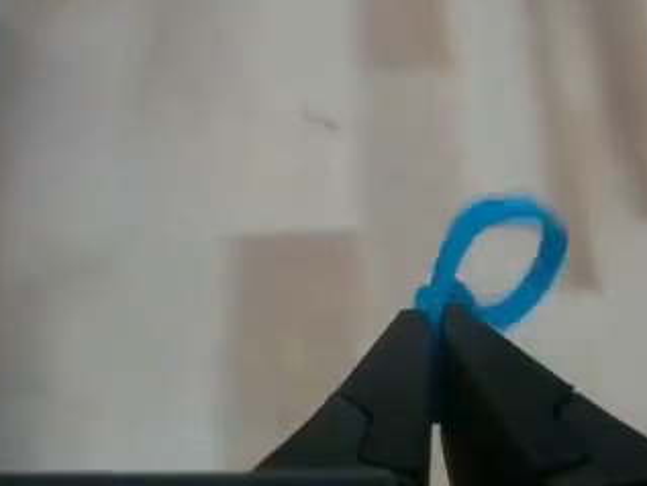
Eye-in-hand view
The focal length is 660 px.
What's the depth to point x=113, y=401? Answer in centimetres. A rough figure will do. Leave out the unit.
23
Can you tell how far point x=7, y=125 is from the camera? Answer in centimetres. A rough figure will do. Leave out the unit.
28
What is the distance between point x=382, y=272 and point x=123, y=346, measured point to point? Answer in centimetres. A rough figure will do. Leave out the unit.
10
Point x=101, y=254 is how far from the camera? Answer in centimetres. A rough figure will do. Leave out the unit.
26
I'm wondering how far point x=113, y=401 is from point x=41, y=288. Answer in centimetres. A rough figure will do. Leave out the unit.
5
